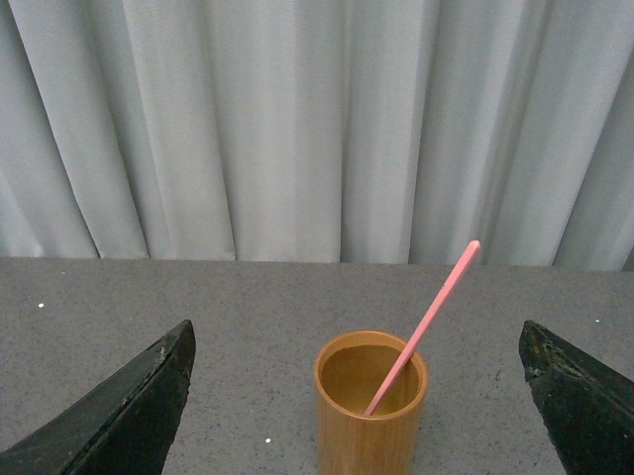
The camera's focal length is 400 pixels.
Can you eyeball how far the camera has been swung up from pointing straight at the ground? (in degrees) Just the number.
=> 60
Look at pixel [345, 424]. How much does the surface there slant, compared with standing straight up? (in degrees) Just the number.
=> 2
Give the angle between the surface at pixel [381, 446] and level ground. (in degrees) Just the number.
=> 87
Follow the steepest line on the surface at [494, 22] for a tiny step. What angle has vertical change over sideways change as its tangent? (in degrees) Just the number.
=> 88
